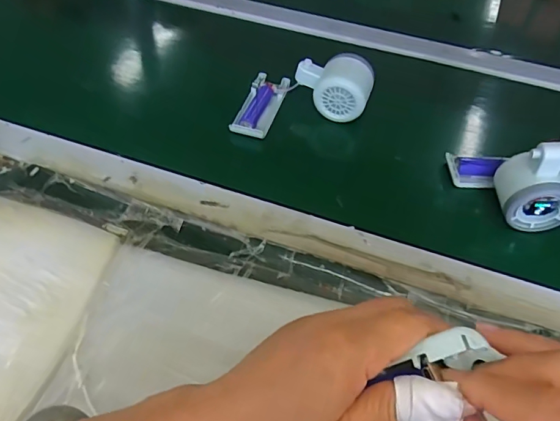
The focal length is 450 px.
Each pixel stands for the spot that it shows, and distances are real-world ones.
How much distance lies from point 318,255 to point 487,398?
0.217 metres

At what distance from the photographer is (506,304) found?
1.208 feet

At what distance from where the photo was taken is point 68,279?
0.359 meters

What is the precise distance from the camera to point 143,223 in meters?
0.403

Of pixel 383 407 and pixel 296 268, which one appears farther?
pixel 296 268

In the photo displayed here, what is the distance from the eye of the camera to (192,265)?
0.378 m

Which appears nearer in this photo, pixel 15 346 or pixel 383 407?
pixel 383 407

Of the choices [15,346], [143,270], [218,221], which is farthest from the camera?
[218,221]

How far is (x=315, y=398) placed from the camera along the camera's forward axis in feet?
0.599

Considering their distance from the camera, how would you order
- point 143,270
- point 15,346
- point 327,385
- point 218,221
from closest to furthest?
1. point 327,385
2. point 15,346
3. point 143,270
4. point 218,221

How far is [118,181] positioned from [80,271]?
0.107m

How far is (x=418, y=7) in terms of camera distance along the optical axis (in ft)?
3.635

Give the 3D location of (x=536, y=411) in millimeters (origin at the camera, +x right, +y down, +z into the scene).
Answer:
(96, 75, 166)

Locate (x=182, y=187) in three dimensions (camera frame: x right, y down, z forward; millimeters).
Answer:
(-94, -22, 429)

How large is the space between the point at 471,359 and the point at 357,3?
108.3cm

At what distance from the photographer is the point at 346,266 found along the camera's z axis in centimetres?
38.0

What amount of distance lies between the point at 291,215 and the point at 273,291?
8.1 centimetres

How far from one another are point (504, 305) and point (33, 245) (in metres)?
0.393

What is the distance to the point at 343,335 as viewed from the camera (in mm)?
193

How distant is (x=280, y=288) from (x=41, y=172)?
26.2cm

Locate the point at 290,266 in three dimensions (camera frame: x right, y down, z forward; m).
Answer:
(0.009, 0.048, 0.382)

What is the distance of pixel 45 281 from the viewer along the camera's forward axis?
35.5cm

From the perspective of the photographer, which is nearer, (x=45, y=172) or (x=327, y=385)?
(x=327, y=385)
